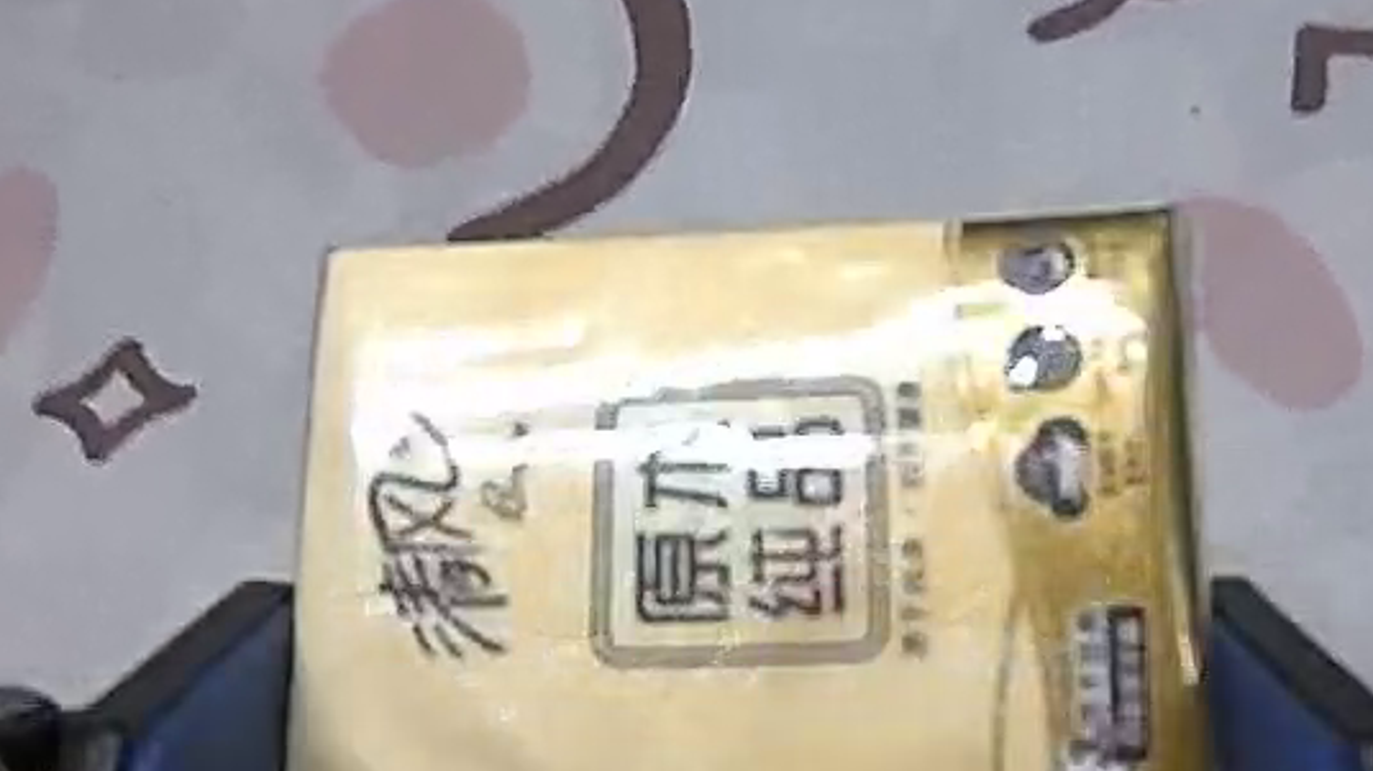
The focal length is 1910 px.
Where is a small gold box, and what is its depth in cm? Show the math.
Location: (723, 546)
Edge pixels: (299, 576), (1189, 532)
Size in the image = sqrt((1189 - 299)**2 + (576 - 532)**2) = 891 px
Actual size ~ 6.5 cm
Distance = focal length * actual size / size in the image = 1910 * 6.5 / 891 = 13.9 cm
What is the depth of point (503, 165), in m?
0.380
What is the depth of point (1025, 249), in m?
0.142
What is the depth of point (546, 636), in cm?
13.2
